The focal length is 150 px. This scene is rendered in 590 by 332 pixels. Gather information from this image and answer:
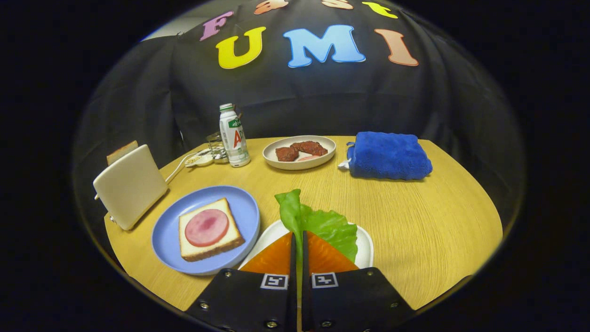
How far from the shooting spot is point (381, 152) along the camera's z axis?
287 millimetres

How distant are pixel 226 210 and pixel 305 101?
620 mm

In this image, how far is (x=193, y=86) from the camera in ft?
2.305

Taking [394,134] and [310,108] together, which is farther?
[310,108]

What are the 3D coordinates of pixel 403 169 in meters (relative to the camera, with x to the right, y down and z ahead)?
(0.229, 0.006, 0.266)

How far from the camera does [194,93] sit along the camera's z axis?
2.368ft

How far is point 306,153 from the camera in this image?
1.474 feet

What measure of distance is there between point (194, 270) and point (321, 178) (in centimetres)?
31.0

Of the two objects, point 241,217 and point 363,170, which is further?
point 363,170

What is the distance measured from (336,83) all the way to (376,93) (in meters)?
0.188

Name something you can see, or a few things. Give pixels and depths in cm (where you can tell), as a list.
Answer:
- round wooden table (416,218): 17.7 cm
- green lettuce leaf (322,225)
- white tray (364,246)
- bread slice (121,151)
- blue round plate (169,228)
- pink ham round (208,229): 18.2 cm

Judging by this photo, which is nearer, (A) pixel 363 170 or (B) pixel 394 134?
(A) pixel 363 170

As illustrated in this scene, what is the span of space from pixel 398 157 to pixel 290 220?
27.1cm

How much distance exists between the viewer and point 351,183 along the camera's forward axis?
29.8 centimetres

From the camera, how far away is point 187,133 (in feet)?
2.880

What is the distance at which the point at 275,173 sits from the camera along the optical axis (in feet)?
1.246

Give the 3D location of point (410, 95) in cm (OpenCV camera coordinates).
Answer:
(51.7, -37.9, 47.9)

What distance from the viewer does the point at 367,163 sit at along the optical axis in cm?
29.0
